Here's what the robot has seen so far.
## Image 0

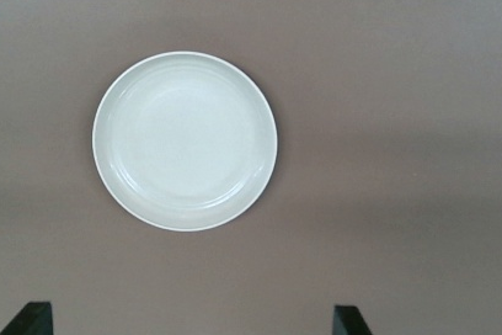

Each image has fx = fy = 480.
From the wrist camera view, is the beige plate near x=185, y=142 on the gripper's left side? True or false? True.
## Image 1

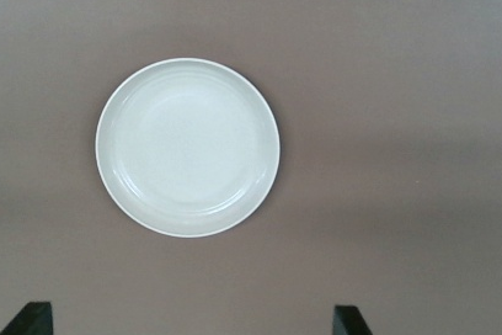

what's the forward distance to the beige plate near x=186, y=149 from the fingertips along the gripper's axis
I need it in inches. 14.8
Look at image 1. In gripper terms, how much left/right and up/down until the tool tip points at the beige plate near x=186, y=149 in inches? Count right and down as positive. -1.3, -0.3
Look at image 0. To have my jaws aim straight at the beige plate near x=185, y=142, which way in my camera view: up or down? up
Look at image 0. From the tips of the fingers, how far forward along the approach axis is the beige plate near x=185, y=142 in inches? 14.7
